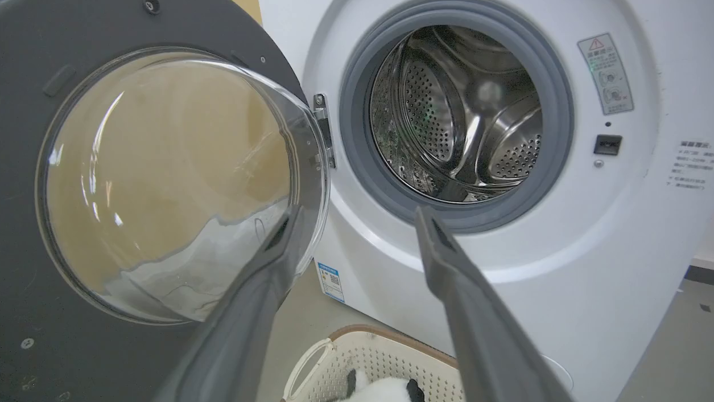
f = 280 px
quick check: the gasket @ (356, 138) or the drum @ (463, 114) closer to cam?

That would be the gasket.

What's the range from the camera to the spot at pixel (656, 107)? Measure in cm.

Estimated at 25 centimeters.

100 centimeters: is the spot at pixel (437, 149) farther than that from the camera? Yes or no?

no

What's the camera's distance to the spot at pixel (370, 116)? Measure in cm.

Somewhere near 51 centimeters.

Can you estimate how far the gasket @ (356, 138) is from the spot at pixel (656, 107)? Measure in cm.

Roughly 38 centimeters.

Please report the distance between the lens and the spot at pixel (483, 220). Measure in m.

Around 0.41 meters.

